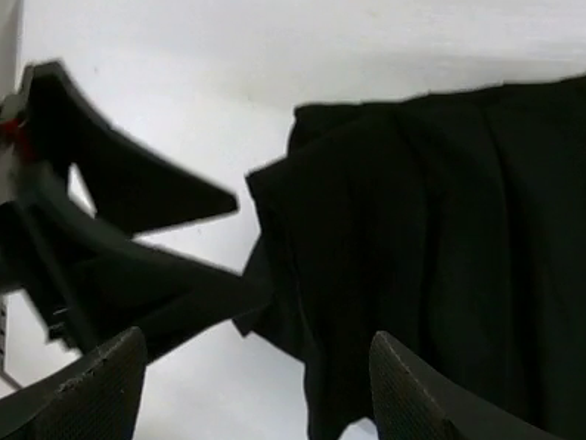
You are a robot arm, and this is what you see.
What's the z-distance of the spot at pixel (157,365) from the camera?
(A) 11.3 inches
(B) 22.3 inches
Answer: (B) 22.3 inches
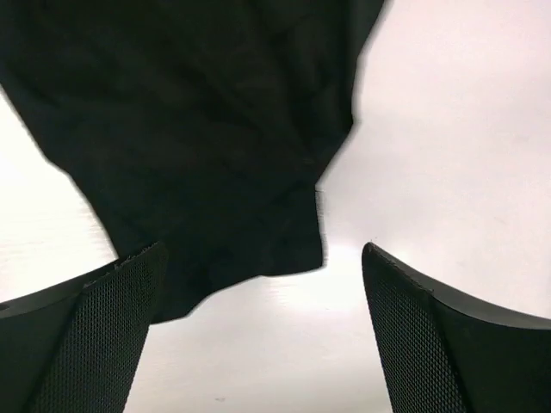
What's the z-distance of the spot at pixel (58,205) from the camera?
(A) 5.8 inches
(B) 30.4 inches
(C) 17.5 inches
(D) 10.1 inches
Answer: (D) 10.1 inches
